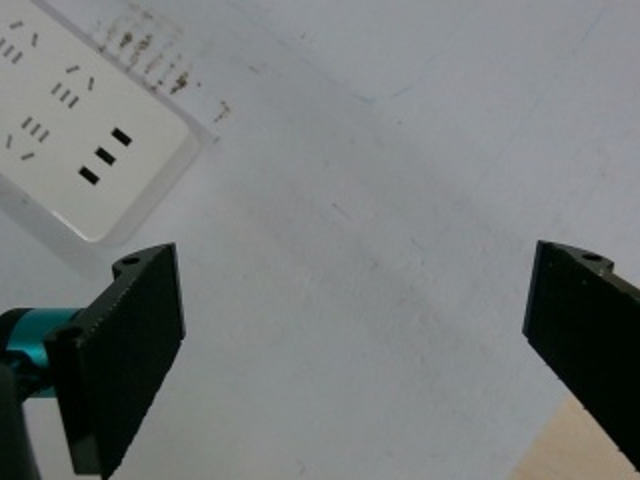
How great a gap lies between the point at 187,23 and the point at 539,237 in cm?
26.3

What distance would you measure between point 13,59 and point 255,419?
0.822ft

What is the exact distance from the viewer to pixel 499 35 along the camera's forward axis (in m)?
0.29

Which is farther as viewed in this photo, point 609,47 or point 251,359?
point 609,47

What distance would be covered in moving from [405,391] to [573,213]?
6.06 inches

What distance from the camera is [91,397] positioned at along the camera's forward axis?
63 millimetres

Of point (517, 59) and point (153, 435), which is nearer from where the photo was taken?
point (153, 435)

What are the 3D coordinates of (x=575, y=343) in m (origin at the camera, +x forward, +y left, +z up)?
(0.087, -0.050, -0.020)

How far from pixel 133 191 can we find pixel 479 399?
0.775 feet

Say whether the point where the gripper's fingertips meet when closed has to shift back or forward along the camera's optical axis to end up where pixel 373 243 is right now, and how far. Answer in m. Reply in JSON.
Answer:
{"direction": "forward", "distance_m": 0.158}

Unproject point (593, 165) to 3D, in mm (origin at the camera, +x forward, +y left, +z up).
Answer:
(282, -175, 48)

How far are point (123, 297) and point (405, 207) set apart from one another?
220 mm

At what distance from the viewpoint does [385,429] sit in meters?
0.26

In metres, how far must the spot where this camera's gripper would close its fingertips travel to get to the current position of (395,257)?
0.16

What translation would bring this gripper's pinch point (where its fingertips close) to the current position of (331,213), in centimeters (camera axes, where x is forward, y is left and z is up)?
(15.8, -0.1, 2.3)

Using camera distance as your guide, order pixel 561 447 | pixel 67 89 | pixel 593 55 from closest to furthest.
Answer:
1. pixel 67 89
2. pixel 561 447
3. pixel 593 55

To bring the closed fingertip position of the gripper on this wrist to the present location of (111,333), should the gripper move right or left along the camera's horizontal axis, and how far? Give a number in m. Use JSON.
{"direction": "left", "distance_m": 0.040}

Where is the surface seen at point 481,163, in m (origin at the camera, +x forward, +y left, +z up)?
(0.278, -0.102, 0.049)

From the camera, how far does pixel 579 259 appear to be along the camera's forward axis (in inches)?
3.43

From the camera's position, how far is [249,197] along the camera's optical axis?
26.9 centimetres

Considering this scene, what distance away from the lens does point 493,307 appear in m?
0.27

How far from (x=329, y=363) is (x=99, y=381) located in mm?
208

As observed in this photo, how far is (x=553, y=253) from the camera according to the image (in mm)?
93

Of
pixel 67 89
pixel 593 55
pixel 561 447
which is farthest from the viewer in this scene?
pixel 593 55

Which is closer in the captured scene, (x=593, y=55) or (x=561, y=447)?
(x=561, y=447)

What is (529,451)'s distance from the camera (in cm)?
26.5

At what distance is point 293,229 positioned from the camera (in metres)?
0.27
